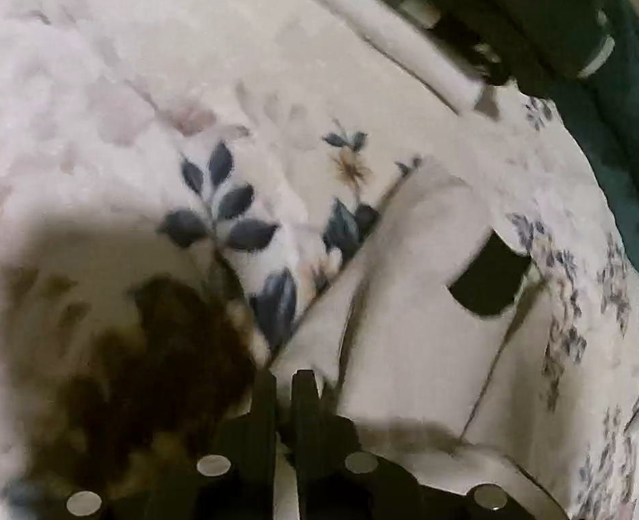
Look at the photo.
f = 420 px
Does this frame include the floral blanket? (Y/N)
Y
